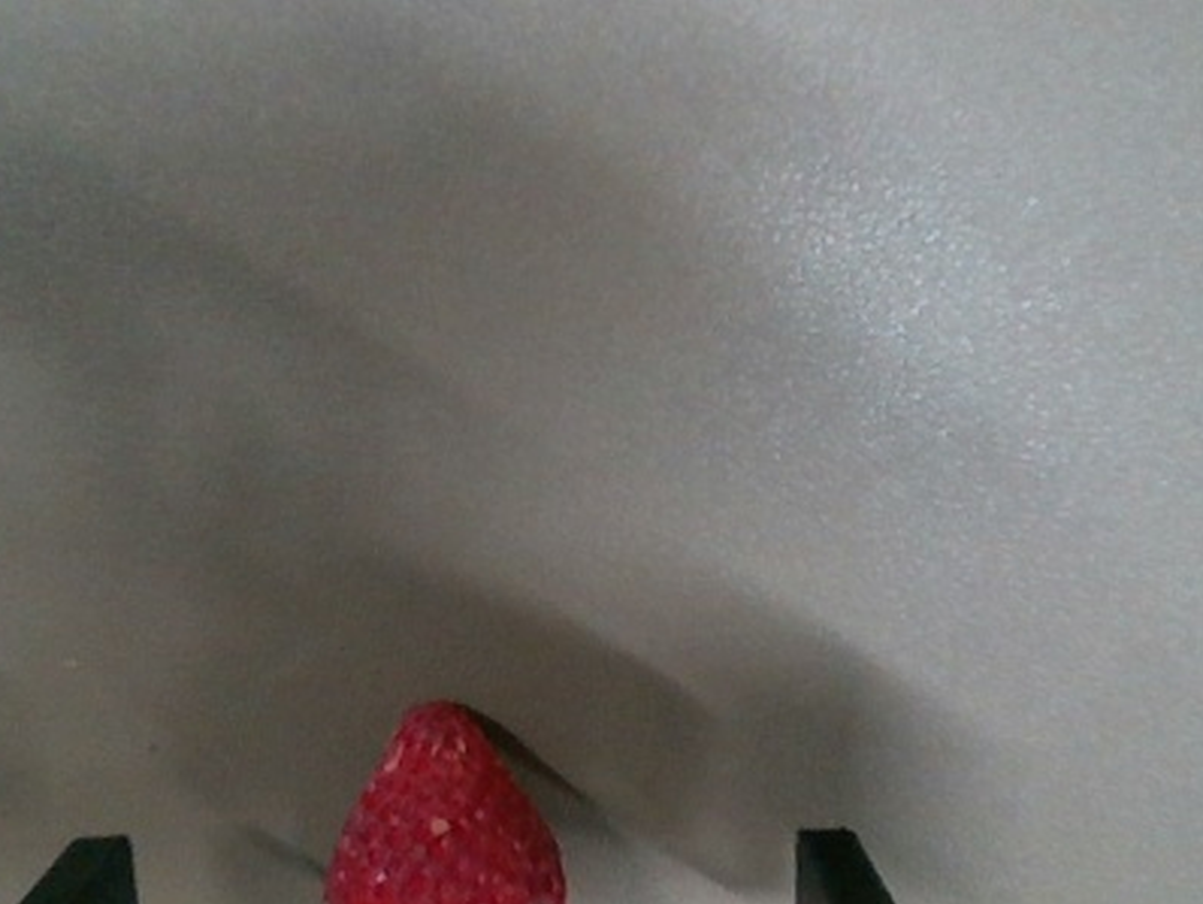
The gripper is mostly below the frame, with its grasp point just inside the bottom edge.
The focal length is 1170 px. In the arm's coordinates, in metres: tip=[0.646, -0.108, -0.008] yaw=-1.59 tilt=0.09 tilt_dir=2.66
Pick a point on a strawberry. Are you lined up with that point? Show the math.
Strawberry: at (448, 872)
Where the gripper would land: (468, 862)
Error right in the picture ≈ 0.001 m
Error up in the picture ≈ 0.015 m
Picture right, in the arm's axes = (cos(yaw), sin(yaw)) = (cos(-1.59), sin(-1.59)) = (-0.019, -1.000)
Picture up, in the arm's axes = (-sin(yaw), cos(yaw)) = (1.000, -0.019)
Move = error right × picture right + error up × picture up = 0.001 × (-0.019, -1.000) + 0.015 × (1.000, -0.019) = (0.015, -0.001) m
Goal = tip + move = (0.646, -0.108) + (0.015, -0.001) = (0.661, -0.109) m
Distance to move = √(0.015² + (-0.001)²) = 0.015 m
Lined up (within 0.02 m)? 0.015 < 0.02, so yes
